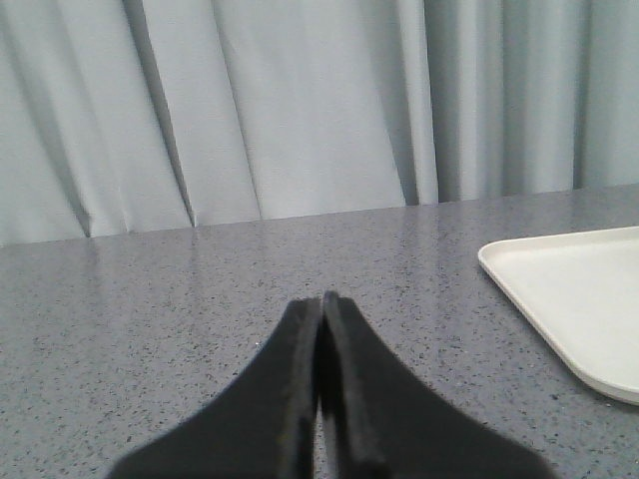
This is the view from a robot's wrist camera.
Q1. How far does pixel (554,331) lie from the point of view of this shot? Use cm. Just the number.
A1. 31.0

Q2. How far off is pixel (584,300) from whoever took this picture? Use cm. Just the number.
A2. 34.4

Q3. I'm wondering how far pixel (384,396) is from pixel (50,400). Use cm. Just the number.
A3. 30.0

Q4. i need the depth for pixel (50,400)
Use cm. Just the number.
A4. 30.2

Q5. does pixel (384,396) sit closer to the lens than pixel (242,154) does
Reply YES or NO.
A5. YES

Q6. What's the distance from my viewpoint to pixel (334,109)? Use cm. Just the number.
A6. 60.1

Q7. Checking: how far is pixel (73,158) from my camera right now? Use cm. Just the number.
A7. 62.7

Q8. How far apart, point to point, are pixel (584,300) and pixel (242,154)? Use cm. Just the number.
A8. 41.9

